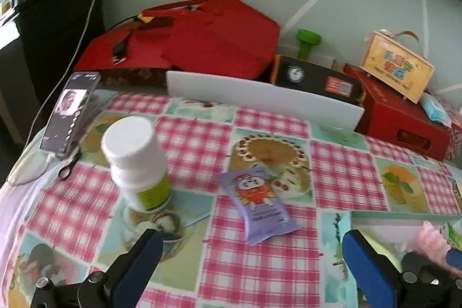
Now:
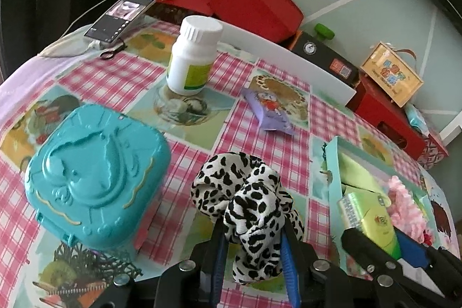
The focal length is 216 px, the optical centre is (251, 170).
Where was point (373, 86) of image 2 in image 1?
[380, 87]
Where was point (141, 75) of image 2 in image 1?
[102, 195]
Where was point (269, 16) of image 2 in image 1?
[234, 49]
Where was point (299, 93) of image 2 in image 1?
[295, 146]
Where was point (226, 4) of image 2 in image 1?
[181, 50]
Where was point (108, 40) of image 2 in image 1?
[62, 149]
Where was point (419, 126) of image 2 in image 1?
[440, 119]
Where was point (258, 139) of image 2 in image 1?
[250, 252]
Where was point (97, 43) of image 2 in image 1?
[53, 155]
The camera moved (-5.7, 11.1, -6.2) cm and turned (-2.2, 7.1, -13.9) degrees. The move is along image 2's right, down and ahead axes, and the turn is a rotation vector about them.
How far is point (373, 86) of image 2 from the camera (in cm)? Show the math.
Match in image 1: (380, 87)
Lens distortion: too large to triangulate
Depth ≈ 59.7 cm
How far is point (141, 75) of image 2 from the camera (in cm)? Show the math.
Match in image 1: (102, 195)
Lens distortion: too large to triangulate
Depth ≈ 26.0 cm
